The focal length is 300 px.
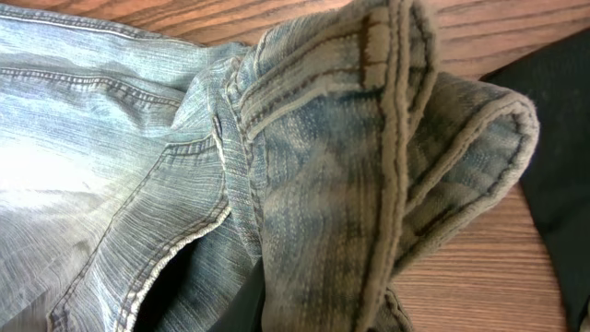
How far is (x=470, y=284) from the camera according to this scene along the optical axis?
0.22 metres

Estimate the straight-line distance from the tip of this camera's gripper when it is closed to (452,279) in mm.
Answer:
185

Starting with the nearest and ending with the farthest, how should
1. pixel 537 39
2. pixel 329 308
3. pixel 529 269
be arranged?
1. pixel 329 308
2. pixel 537 39
3. pixel 529 269

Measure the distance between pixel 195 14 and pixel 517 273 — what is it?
294 mm

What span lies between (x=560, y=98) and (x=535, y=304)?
0.15 meters

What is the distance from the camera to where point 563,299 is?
0.21 metres

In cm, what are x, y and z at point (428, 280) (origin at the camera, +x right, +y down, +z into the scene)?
(10.5, 8.9, 22.9)

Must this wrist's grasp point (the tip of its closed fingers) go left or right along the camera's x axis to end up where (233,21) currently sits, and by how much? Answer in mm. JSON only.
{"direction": "left", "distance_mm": 40}

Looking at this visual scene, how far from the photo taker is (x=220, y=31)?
8.18 inches

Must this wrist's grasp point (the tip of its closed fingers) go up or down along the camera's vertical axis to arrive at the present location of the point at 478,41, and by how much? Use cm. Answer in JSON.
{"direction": "up", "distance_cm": 10.8}

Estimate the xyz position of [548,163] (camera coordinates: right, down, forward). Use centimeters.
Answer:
(15.8, -0.1, 18.3)

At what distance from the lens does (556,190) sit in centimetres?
18.6

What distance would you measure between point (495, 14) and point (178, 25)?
0.669ft

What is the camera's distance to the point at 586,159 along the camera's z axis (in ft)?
0.57

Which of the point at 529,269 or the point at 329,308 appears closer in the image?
the point at 329,308

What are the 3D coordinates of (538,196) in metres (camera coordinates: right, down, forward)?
(0.159, 0.021, 0.191)

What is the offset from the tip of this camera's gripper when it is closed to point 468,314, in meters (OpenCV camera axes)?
(0.137, 0.081, 0.135)

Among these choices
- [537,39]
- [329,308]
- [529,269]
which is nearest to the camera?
[329,308]

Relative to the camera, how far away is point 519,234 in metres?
0.20

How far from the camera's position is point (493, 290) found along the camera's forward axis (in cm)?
22.0

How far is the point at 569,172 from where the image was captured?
180mm

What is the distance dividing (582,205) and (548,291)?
72 mm

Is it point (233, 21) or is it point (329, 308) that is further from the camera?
point (233, 21)

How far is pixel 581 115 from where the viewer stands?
0.557 feet

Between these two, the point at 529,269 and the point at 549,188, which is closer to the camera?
the point at 549,188

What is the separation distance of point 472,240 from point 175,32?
0.854ft
